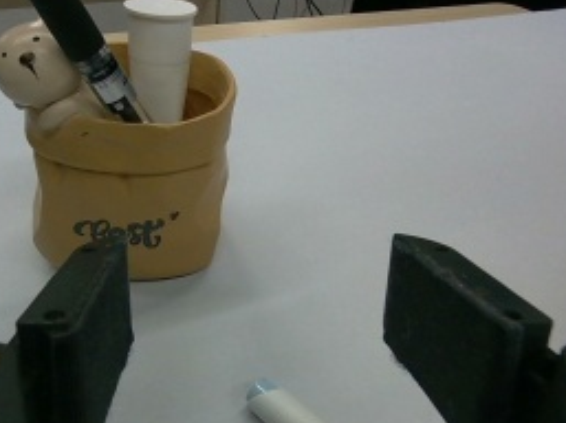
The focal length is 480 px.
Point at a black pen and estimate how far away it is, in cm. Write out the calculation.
Location: (78, 38)
Endpoints: (66, 54), (100, 32)
Size in pixels = sqrt((100 - 66)^2 + (54 - 32)^2) = 40 px
Physical size ≈ 1.1 cm
Depth = focal length * physical size / size in pixels = 480 * 1.1 / 40 = 13.2 cm
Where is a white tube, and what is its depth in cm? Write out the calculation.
Location: (161, 56)
Endpoints: (131, 59), (188, 59)
Size in pixels = 188 - 131 = 57 px
Physical size ≈ 2.1 cm
Depth = focal length * physical size / size in pixels = 480 * 2.1 / 57 = 17.7 cm
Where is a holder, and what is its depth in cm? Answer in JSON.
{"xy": [133, 179], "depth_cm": 16.5}
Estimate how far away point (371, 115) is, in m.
0.339
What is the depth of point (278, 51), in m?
0.415
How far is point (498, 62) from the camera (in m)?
0.428
